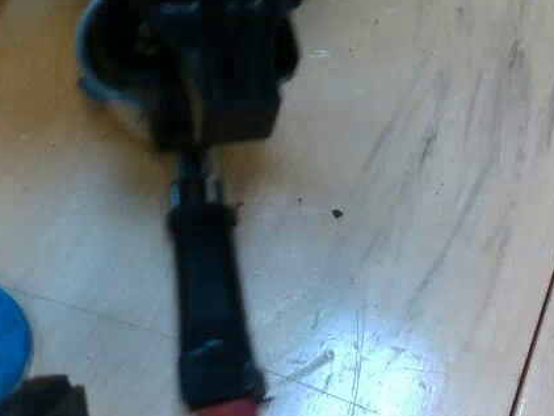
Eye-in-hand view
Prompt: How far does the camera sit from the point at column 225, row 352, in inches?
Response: 11

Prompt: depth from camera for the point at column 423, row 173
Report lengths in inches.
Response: 12

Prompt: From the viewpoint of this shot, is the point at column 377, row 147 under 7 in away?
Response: Nope

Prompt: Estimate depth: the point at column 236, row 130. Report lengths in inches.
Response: 8

